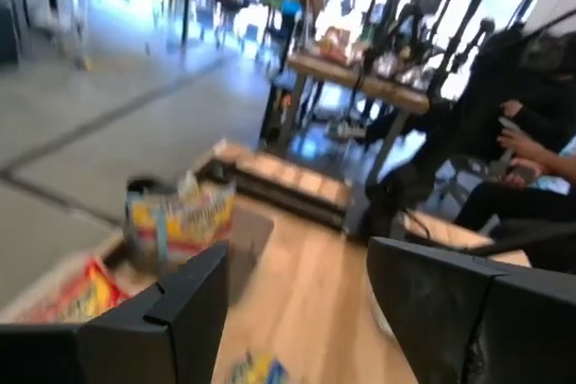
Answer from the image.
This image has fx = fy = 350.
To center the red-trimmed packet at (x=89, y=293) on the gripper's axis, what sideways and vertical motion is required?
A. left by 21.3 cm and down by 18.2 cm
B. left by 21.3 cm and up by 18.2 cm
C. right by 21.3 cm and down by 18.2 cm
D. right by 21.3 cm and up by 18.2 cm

A

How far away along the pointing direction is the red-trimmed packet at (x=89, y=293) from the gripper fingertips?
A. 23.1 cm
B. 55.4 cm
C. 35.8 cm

A

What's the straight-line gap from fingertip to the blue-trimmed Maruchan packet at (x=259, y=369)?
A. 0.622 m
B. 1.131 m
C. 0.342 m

C

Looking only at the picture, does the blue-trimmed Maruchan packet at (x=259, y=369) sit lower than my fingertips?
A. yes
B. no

A

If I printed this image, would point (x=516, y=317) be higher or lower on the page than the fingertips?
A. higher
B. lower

B

